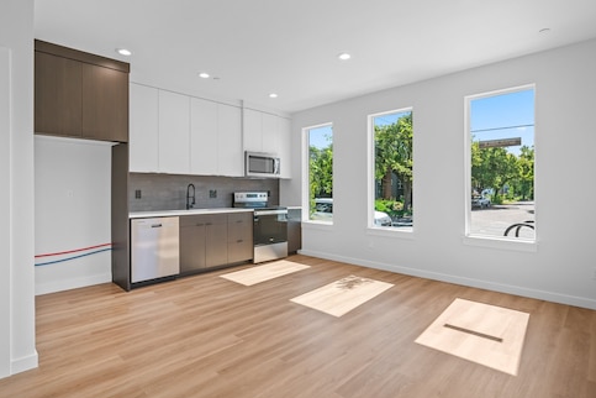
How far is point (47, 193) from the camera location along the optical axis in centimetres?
382

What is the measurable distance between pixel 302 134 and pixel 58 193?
3935mm

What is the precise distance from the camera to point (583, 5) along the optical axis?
272 centimetres

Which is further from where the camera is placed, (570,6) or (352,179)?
(352,179)

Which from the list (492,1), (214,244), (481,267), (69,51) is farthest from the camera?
(214,244)

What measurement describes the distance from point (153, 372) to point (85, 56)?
321 centimetres

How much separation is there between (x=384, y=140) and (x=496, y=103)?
155 centimetres

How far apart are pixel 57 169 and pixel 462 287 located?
5141 mm

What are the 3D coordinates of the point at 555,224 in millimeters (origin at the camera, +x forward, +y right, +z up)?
(3523, 2741, -271)

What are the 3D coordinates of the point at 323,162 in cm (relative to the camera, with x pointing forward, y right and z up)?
(599, 47, 66)

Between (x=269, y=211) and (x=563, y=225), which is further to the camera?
(x=269, y=211)

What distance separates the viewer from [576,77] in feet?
11.1

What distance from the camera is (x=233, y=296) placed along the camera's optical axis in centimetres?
374

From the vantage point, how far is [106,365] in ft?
7.36

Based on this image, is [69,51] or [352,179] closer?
[69,51]

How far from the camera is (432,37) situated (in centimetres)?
325

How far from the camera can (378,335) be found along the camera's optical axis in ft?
9.02

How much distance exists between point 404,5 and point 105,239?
4327mm

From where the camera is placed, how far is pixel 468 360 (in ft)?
7.70

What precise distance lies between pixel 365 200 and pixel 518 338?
2.84m

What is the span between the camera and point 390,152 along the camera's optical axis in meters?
5.06

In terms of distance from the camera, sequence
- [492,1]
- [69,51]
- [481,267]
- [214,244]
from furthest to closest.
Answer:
[214,244] > [481,267] > [69,51] > [492,1]

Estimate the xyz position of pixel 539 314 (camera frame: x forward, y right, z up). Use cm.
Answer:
(319, 234, -112)
